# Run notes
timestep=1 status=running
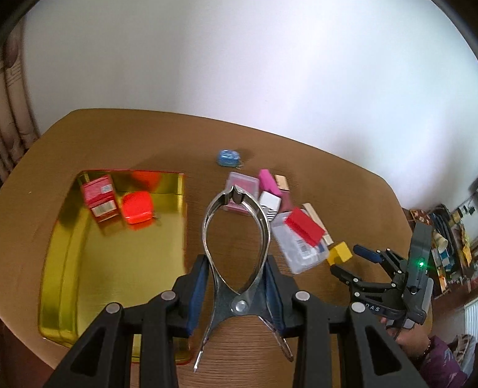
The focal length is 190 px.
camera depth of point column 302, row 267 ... 26 centimetres
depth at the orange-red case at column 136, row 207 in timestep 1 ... 25 centimetres
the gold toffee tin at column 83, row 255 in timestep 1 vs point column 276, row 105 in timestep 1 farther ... Point column 276, row 105 in timestep 1
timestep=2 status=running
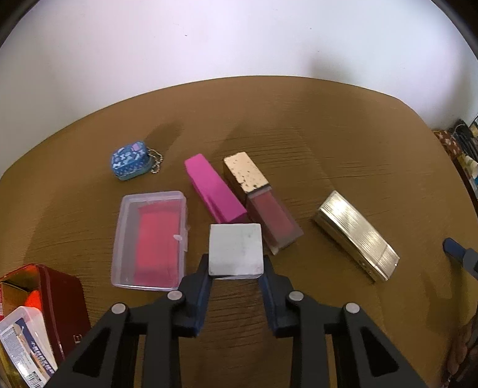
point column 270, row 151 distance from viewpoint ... 19 centimetres
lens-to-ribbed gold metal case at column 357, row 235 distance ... 12 centimetres
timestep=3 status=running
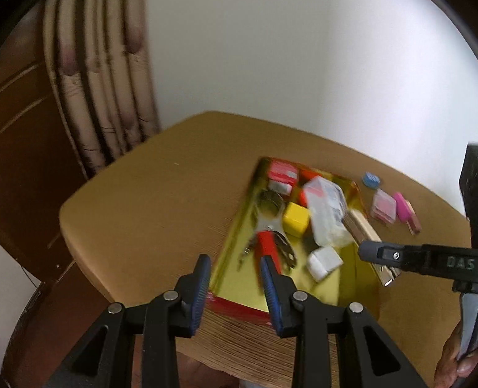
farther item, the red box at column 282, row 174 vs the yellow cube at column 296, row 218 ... The red box
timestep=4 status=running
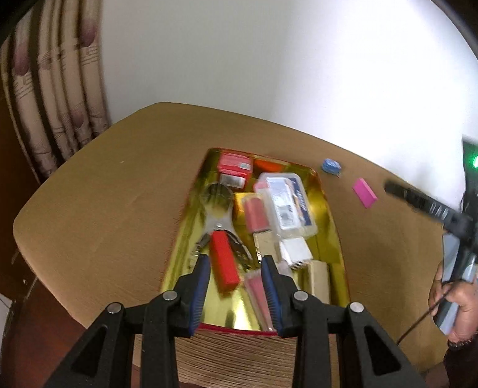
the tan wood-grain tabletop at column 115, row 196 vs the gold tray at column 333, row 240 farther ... The tan wood-grain tabletop
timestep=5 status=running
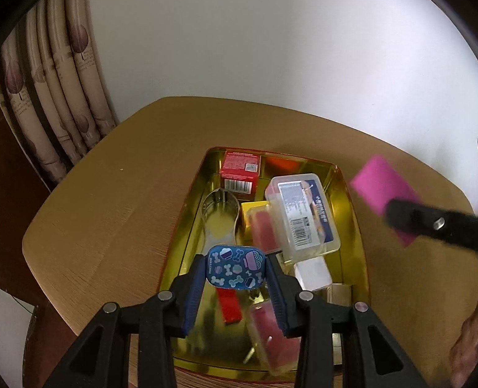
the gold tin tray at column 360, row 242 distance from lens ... 17 centimetres
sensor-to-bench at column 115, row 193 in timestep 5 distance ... 27 centimetres
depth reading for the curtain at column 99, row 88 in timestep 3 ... 55 centimetres
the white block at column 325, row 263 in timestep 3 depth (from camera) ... 21 centimetres
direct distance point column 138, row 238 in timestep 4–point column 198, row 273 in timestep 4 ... 15 centimetres
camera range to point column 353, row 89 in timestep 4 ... 42 centimetres
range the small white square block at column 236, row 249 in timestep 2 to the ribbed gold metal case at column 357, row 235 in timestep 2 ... 10 centimetres
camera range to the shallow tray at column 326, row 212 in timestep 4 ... 25 centimetres
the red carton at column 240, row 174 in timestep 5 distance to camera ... 23 centimetres
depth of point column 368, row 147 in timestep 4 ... 51 centimetres
